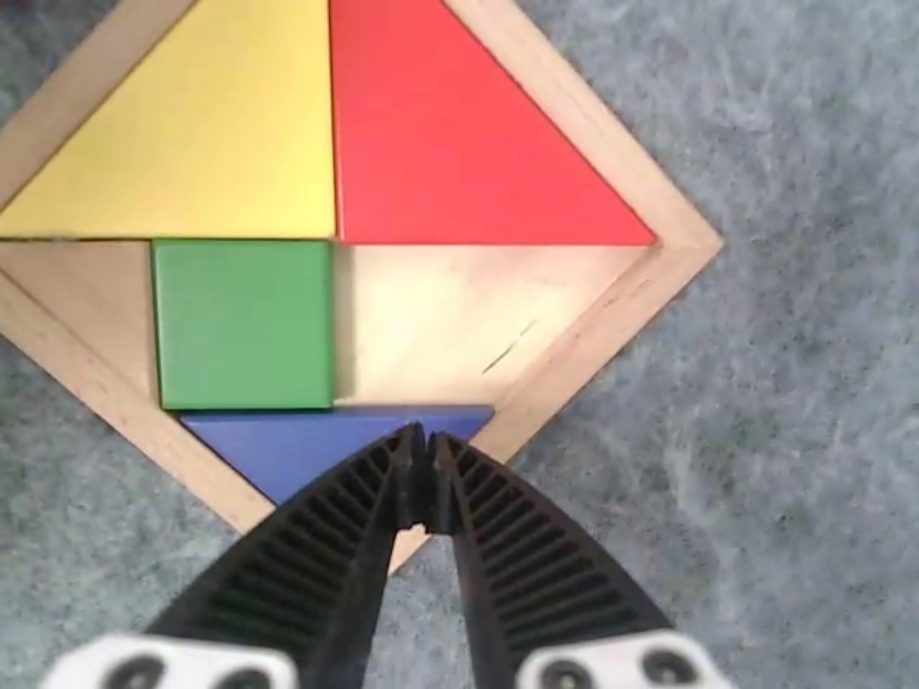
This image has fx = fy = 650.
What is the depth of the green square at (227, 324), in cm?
13.4
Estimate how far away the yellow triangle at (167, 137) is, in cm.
12.7
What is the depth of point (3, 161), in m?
0.128
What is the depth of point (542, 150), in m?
0.136
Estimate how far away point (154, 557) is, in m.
0.152
